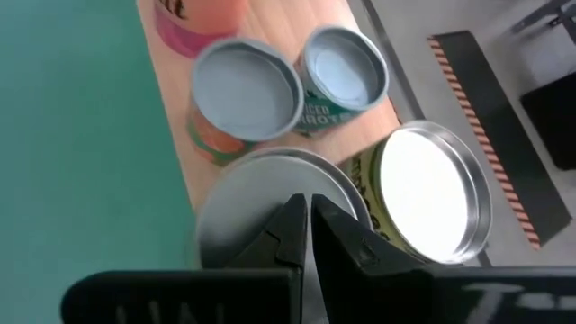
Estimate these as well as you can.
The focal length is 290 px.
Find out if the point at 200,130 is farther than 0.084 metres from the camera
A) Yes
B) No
A
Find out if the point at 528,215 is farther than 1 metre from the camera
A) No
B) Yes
B
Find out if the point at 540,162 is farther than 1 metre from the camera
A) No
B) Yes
B
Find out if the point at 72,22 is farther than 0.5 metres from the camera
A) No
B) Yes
A
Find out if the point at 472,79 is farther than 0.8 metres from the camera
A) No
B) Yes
B
